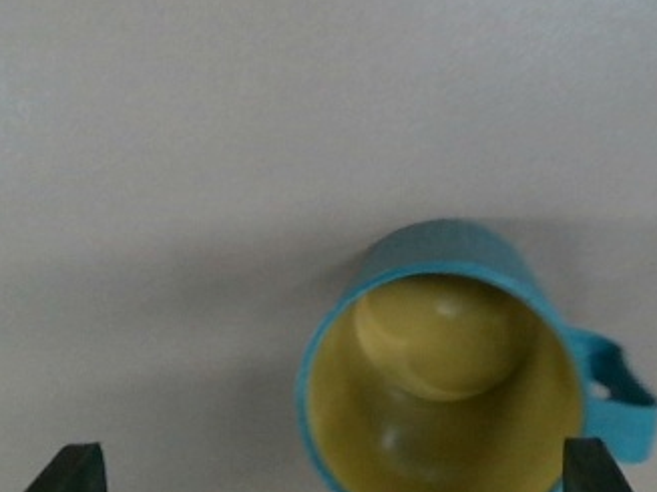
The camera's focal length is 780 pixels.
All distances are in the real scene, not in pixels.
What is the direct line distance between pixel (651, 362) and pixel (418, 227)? 0.10 metres
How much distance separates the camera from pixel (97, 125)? 0.32 metres
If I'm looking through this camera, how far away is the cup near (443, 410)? 0.30 metres
